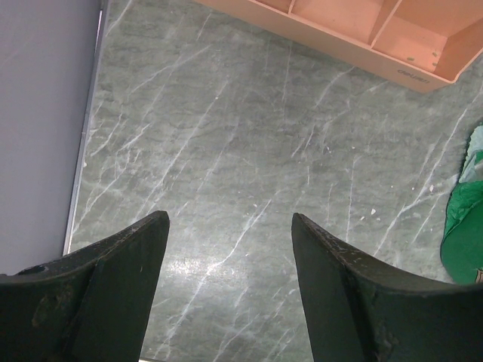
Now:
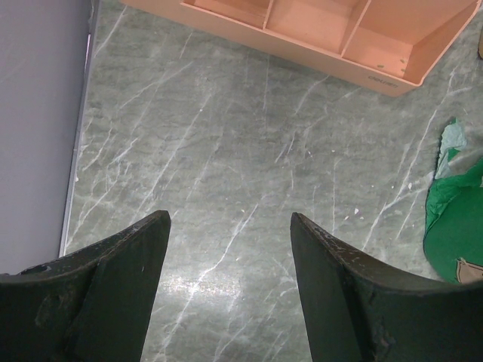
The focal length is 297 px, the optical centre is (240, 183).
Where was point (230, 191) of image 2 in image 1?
[243, 185]
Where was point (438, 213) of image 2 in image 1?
[459, 219]
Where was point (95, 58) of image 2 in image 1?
[107, 37]
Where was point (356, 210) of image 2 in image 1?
[373, 211]
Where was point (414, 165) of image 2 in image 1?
[438, 167]
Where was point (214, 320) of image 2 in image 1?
[220, 314]
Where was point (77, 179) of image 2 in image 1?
[85, 164]
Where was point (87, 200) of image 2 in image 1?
[95, 187]
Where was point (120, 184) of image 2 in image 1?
[129, 172]
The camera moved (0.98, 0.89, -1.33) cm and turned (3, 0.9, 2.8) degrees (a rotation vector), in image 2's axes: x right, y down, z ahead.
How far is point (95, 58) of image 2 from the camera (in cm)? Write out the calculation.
Match in image 1: (107, 37)
Lens distortion: small
With the camera's turn undone = (107, 37) rotated by (-3, -0.9, -2.8) degrees = (98, 61)
Parallax in x = 98 - 95 = 3 px, too small to triangulate
Depth by eye ≈ 31.7 cm
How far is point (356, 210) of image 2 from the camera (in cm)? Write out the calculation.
Match in image 1: (373, 211)
Lens distortion: small
With the camera's turn undone = (373, 211) rotated by (-3, -0.9, -2.8) degrees = (370, 220)
Parallax in x = 370 - 356 = 14 px
Pixels from centre = 370 - 240 = 130 px
Depth = (focal length × move right - pixels from centre × move ahead) / parallax = (297 × 0.98 - 130 × (-1.33)) / 14 = (291.06 - (-172.9)) / 14 = 463.96 / 14 = 33.1 cm
